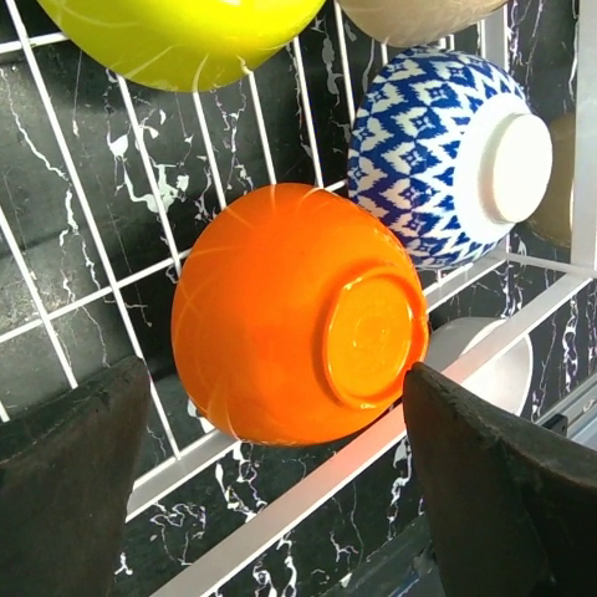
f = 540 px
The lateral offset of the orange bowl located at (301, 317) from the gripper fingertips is 0.9 centimeters right.
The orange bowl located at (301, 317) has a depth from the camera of 18.5 centimeters.
